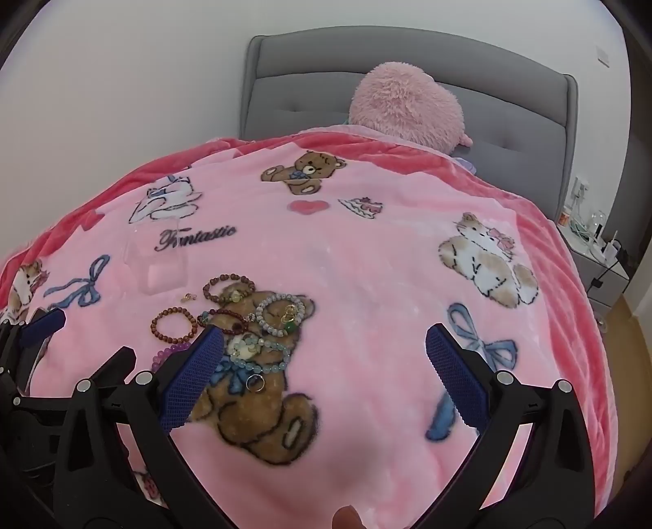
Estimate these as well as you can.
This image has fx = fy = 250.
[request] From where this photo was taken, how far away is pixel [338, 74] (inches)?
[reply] 33.8
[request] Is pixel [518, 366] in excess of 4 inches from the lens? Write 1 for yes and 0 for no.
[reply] 1
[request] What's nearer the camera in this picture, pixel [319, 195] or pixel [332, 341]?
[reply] pixel [332, 341]
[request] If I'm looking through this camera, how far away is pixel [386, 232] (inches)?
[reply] 17.5
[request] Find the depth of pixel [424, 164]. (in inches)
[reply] 25.2
